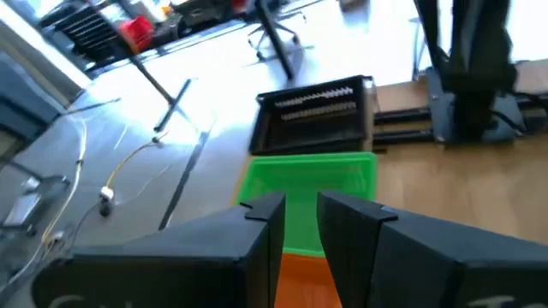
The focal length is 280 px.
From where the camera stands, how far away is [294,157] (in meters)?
0.329

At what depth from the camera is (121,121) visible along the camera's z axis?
264.1 cm

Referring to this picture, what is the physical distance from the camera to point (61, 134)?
9.497 ft

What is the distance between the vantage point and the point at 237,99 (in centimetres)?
208.6

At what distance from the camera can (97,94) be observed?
10.674 ft

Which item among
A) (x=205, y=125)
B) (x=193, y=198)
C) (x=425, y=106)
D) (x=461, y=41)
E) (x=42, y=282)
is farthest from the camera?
(x=205, y=125)

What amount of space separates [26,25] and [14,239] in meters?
1.930

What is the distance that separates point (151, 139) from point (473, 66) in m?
2.228

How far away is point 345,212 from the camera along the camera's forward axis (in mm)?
81

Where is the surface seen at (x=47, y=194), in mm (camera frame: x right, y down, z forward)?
(-1757, 304, 2107)

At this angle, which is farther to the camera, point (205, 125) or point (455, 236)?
point (205, 125)

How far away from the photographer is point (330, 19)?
2.056 meters

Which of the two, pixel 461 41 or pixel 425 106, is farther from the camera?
pixel 425 106

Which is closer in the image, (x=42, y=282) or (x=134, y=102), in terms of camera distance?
(x=42, y=282)

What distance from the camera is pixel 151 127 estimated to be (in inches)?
92.52

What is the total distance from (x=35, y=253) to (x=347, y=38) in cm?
249.8

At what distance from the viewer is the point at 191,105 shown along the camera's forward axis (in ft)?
7.602

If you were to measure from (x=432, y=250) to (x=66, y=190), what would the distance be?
2.745 m

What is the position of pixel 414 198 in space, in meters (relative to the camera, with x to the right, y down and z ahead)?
(0.222, 0.070, 0.442)

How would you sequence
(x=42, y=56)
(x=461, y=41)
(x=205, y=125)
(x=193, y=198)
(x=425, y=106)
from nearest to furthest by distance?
(x=461, y=41) → (x=425, y=106) → (x=193, y=198) → (x=205, y=125) → (x=42, y=56)

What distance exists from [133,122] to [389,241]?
2.817 m

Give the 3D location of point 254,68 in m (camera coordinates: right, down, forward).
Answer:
(-0.174, -0.703, 2.256)

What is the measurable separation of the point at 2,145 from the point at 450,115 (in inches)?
144.03
